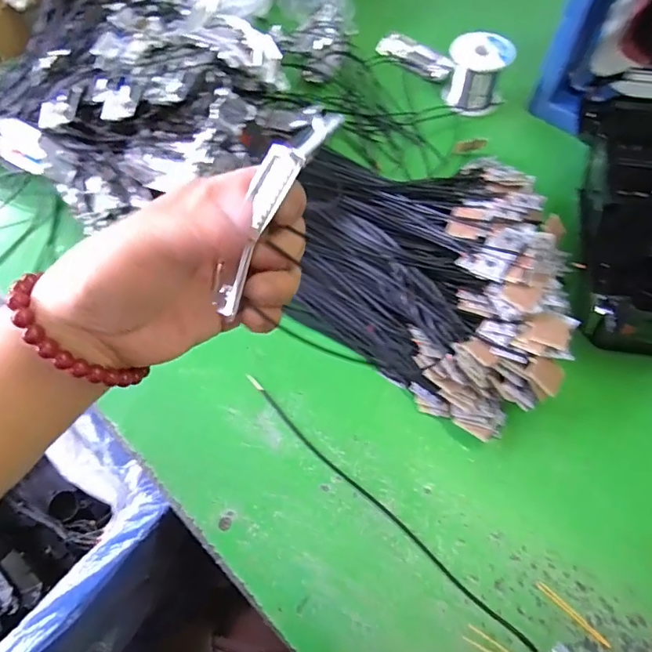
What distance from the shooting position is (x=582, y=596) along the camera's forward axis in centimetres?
34.5

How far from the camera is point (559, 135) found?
22.27 inches

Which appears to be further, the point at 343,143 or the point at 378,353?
the point at 343,143

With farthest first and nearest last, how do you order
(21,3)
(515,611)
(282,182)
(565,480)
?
(21,3) > (565,480) > (515,611) > (282,182)

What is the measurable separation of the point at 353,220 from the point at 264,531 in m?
0.284

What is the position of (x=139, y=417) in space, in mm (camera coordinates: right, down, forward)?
(-154, 75, 420)

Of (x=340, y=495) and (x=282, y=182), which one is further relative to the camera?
(x=340, y=495)

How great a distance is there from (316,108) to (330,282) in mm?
223

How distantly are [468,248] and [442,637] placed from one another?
0.967 feet

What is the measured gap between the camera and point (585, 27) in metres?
0.501

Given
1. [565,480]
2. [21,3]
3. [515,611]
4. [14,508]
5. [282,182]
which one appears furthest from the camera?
[21,3]

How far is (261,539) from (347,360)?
0.514ft

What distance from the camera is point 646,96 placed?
511mm

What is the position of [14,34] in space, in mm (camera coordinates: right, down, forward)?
(-388, -364, 633)

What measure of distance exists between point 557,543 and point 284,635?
203mm

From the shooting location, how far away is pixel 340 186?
0.506 meters

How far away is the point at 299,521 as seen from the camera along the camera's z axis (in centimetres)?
37.5

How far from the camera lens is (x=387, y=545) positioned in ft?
1.202

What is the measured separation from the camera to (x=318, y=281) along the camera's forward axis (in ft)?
1.517

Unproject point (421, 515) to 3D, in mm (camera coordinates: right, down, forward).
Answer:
(70, 140, 375)

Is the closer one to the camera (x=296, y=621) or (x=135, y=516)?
(x=296, y=621)

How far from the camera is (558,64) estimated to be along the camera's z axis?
1.723 feet

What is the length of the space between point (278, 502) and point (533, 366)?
21.8 centimetres
